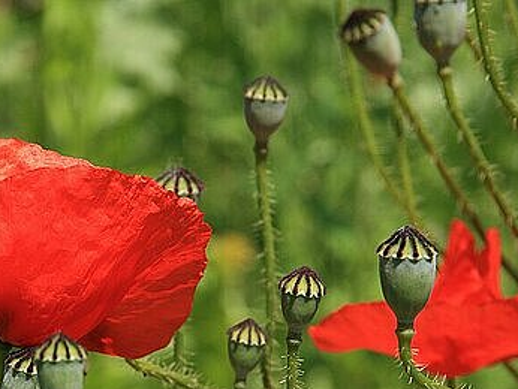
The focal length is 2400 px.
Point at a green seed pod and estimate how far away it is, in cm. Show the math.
Pixel: (406, 273)
Endpoints: (406, 328), (407, 226)
Size in pixels = sqrt((407 - 406)^2 + (328 - 226)^2) = 102 px
Real size: about 1.8 cm
Distance from the camera = focal length * real size / size in pixels = 2400 * 1.8 / 102 = 42.4 cm
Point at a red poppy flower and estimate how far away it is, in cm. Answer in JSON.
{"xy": [60, 250], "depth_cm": 46.5}
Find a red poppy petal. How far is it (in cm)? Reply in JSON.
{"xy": [488, 332], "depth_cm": 52.2}
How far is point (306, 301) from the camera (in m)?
0.435
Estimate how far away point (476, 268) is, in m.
0.553
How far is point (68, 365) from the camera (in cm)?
41.4
